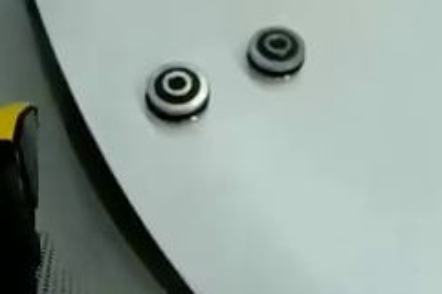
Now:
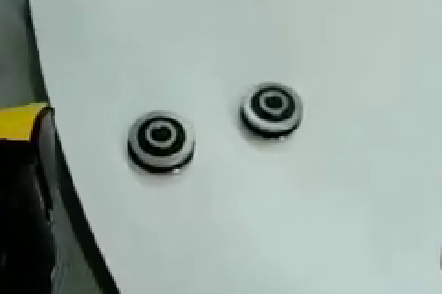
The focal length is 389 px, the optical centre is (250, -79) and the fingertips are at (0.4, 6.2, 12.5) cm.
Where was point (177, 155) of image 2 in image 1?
[194, 102]
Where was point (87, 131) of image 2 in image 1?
[103, 92]
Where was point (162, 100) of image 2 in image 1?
[172, 53]
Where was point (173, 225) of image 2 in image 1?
[194, 172]
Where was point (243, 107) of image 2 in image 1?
[249, 50]
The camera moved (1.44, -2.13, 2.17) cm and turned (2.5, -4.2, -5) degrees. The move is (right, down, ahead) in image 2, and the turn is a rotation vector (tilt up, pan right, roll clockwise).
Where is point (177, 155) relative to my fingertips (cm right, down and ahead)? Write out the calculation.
In image 1: (194, 102)
Lens distortion: too large to triangulate
Depth by eye ≈ 20.2 cm
Right of the camera ≈ -4.4 cm
Down from the camera ≈ 14.1 cm
Offset = (right, down, depth) − fingertips = (-4.4, 14.1, 20.2) − (0.4, 6.2, 12.5) = (-4.8, 7.9, 7.7) cm
Is that point where the fingertips would close? no
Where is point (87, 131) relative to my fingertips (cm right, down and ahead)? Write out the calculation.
In image 1: (103, 92)
Lens distortion: too large to triangulate
Depth by eye ≈ 22.2 cm
Right of the camera ≈ -11.2 cm
Down from the camera ≈ 14.4 cm
Offset = (right, down, depth) − fingertips = (-11.2, 14.4, 22.2) − (0.4, 6.2, 12.5) = (-11.6, 8.2, 9.7) cm
Is that point where the fingertips would close? no
